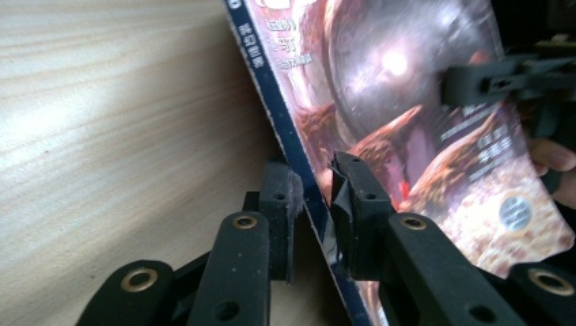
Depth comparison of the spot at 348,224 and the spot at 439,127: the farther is the spot at 439,127.
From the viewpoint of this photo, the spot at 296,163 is 4.0 inches away.
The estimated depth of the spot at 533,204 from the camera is 7.9 inches.
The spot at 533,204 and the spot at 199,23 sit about 10.1 inches from each other.
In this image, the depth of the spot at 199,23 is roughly 7.5 inches.
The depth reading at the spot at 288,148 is 3.9 inches.
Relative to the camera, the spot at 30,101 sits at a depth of 4.5 inches.
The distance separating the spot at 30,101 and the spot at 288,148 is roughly 4.1 inches.
